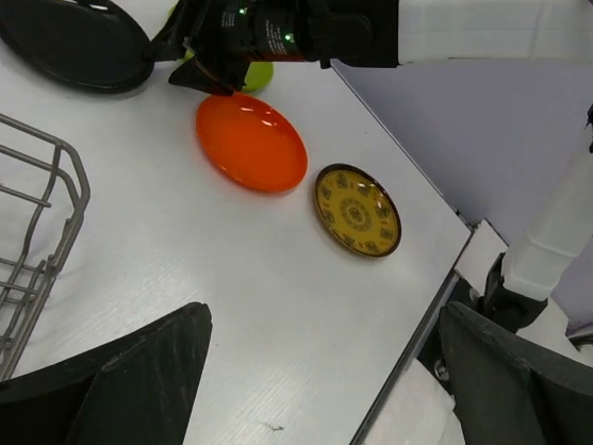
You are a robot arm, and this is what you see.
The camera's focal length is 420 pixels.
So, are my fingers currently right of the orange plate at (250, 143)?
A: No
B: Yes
B: Yes
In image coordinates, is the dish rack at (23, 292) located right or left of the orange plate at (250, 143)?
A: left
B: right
A: left
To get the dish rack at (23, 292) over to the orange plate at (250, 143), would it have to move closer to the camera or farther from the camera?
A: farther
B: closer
A: farther
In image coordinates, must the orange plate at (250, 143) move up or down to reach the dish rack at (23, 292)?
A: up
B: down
B: down
